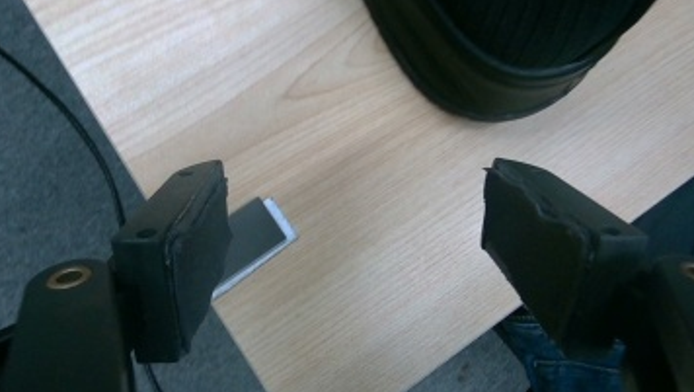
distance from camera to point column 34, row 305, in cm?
6.3 cm
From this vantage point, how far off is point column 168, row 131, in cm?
17.0 cm
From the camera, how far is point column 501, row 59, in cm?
15.3 cm
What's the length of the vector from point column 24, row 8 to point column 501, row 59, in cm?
94.7 cm
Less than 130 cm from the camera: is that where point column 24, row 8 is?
yep
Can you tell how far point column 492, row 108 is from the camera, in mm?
177 mm
